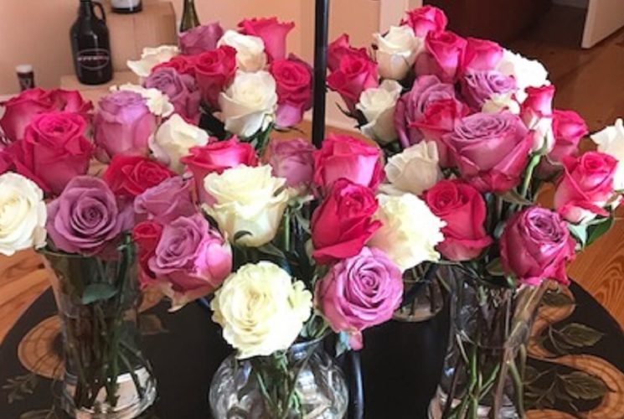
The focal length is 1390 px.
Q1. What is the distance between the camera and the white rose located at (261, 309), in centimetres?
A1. 113.2 centimetres

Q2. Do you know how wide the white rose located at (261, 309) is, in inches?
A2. 3.0 inches

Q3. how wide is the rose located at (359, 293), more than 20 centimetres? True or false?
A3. false

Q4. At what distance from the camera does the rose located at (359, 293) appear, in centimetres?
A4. 115.6 centimetres

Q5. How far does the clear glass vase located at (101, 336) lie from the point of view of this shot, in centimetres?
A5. 137.2 centimetres

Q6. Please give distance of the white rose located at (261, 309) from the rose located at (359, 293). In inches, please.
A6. 3.3 inches

